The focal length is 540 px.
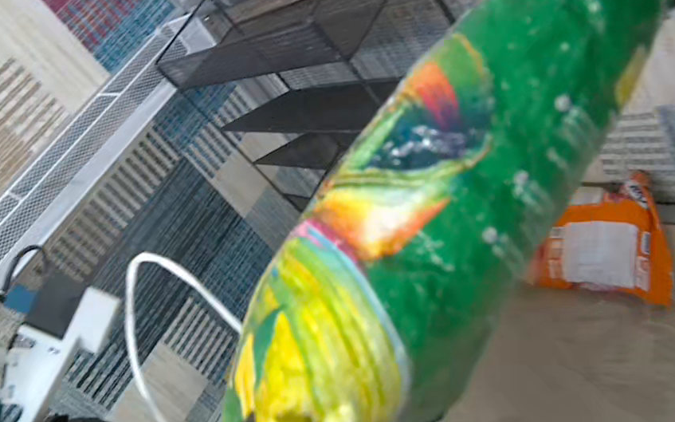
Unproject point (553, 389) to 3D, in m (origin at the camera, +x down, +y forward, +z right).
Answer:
(0.147, 0.538, 0.189)

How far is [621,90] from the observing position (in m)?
0.114

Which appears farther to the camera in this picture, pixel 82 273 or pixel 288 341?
pixel 82 273

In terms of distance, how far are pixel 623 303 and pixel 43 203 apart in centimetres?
63.2

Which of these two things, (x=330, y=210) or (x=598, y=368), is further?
(x=598, y=368)

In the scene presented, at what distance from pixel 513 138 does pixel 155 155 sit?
2.363 feet

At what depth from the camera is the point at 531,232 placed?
0.107 metres

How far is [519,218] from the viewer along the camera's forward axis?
104mm

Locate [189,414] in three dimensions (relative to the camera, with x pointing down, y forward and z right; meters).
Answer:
(0.284, 0.824, -0.229)

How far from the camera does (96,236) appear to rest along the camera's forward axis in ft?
2.332

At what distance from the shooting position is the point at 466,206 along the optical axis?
10.0 centimetres

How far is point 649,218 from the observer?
551 mm

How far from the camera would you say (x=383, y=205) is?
10.0cm

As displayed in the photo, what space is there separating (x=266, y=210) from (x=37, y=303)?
602 mm

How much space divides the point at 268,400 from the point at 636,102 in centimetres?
54.4

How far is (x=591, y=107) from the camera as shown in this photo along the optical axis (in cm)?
10.9

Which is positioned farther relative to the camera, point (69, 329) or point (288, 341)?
point (69, 329)
